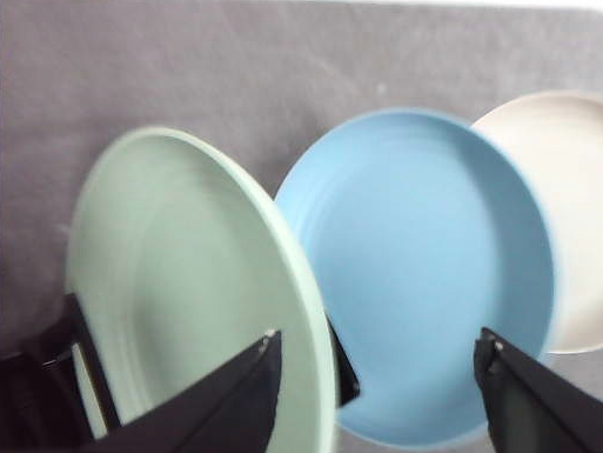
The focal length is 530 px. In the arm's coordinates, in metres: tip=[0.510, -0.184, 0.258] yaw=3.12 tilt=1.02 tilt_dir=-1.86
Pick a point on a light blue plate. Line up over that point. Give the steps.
Light blue plate: pixel (420, 230)
Where the gripper would land: (301, 425)
Error right in the image ≈ 0.079 m
Error up in the image ≈ 0.140 m
Image right, in the arm's axes = (cos(yaw), sin(yaw)) = (cos(3.12), sin(3.12)) = (-1.000, 0.022)
Image up, in the arm's axes = (-sin(yaw), cos(yaw)) = (-0.022, -1.000)
Move = error right × image right + error up × image up = 0.079 × (-1.000, 0.022) + 0.140 × (-0.022, -1.000) = (-0.082, -0.138) m
New position = tip + move = (0.510, -0.184) + (-0.082, -0.138) = (0.428, -0.322) m
Length of the move = √((-0.082)² + (-0.138)²) = 0.161 m
Already lined up (within 0.02 m)? 0.161 ≥ 0.02, so no
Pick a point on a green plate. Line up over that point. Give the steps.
Green plate: pixel (187, 262)
Where the gripper would land: (301, 425)
Error right in the image ≈ -0.049 m
Error up in the image ≈ 0.088 m
Image right, in the arm's axes = (cos(yaw), sin(yaw)) = (cos(3.12), sin(3.12)) = (-1.000, 0.022)
Image up, in the arm's axes = (-sin(yaw), cos(yaw)) = (-0.022, -1.000)
Move = error right × image right + error up × image up = -0.049 × (-1.000, 0.022) + 0.088 × (-0.022, -1.000) = (0.047, -0.089) m
New position = tip + move = (0.510, -0.184) + (0.047, -0.089) = (0.557, -0.273) m
Length of the move = √(0.047² + (-0.089)²) = 0.101 m
Already lined up (within 0.02 m)? 0.101 ≥ 0.02, so no
